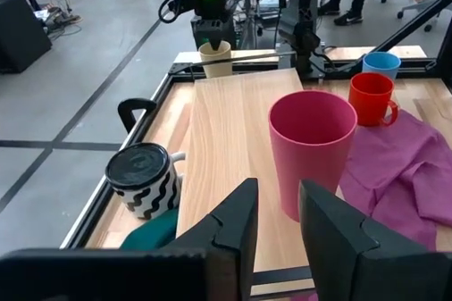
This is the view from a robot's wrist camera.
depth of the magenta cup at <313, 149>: 23 centimetres
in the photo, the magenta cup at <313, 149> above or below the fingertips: above
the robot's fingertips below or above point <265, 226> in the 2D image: above
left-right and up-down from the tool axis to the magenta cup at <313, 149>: 3 centimetres to the right and 3 centimetres down
